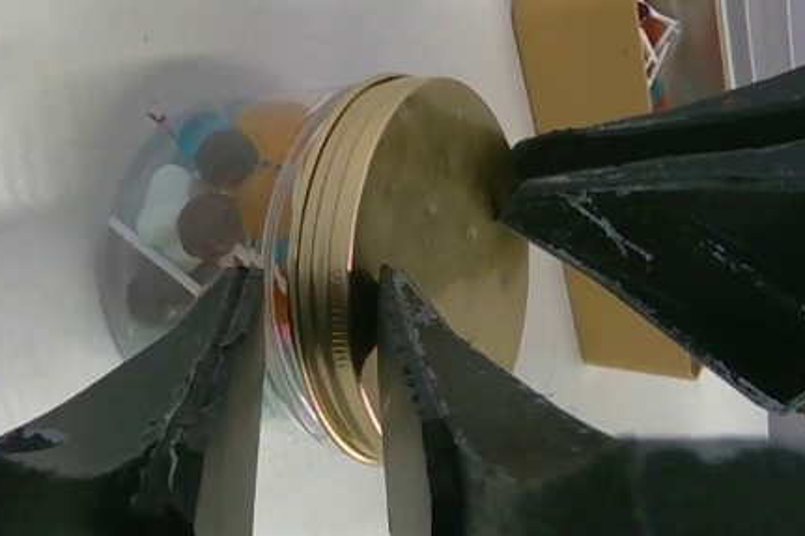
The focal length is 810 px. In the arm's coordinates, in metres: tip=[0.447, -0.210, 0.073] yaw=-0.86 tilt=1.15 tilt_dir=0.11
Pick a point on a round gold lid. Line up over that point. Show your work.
Round gold lid: pixel (408, 178)
Where the gripper would land: (150, 268)
Gap right in the picture ≈ 0.013 m
Gap up in the picture ≈ 0.020 m
Picture right, in the arm's axes = (cos(yaw), sin(yaw)) = (cos(-0.86), sin(-0.86)) = (0.652, -0.758)
Picture up, in the arm's axes = (-sin(yaw), cos(yaw)) = (0.758, 0.652)
Move = gap right × picture right + gap up × picture up = 0.013 × (0.652, -0.758) + 0.020 × (0.758, 0.652) = (0.024, 0.003) m
New position = tip + move = (0.447, -0.210) + (0.024, 0.003) = (0.471, -0.207) m
Distance to move = √(0.024² + 0.003²) = 0.024 m
Lined up already (within 0.02 m)? 0.024 ≥ 0.02, so no
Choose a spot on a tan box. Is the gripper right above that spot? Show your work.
Tan box: pixel (578, 38)
Where the gripper would land: (150, 268)
Gap right in the picture ≈ 0.185 m
Gap up in the picture ≈ 0.072 m
Picture right, in the arm's axes = (cos(yaw), sin(yaw)) = (cos(-0.86), sin(-0.86)) = (0.652, -0.758)
Picture up, in the arm's axes = (-sin(yaw), cos(yaw)) = (0.758, 0.652)
Move = gap right × picture right + gap up × picture up = 0.185 × (0.652, -0.758) + 0.072 × (0.758, 0.652) = (0.175, -0.093) m
New position = tip + move = (0.447, -0.210) + (0.175, -0.093) = (0.622, -0.303) m
Distance to move = √(0.175² + (-0.093)²) = 0.198 m
Lined up (within 0.02 m)? 0.198 ≥ 0.02, so no
